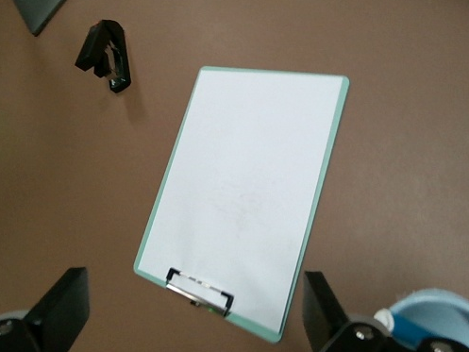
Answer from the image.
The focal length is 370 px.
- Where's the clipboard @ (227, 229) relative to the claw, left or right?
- Going by the photo, right.
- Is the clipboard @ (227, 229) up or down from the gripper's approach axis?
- Move the gripper down.
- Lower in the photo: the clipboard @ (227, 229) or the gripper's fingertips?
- The gripper's fingertips are lower in the photo.
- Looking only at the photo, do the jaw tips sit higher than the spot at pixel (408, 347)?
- Yes.
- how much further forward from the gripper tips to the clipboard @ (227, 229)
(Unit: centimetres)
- Close to 27.5 cm.
